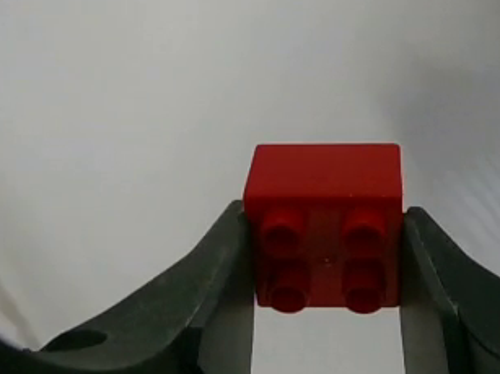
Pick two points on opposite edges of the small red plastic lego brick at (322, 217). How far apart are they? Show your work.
Real span ≈ 3.4 cm
Endpoints: (322, 145), (322, 306)
Span in pixels = 306 - 145 = 161 px
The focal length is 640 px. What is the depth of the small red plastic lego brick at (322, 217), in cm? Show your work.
Distance = focal length × real span / span in pixels = 640 × 3.4 / 161 = 13.5 cm
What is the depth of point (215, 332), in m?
0.088
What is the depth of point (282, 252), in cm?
12.8
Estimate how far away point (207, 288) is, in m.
0.095
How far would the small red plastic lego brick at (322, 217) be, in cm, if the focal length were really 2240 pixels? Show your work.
Distance = focal length × real span / span in pixels = 2240 × 3.4 / 161 = 47.3 cm
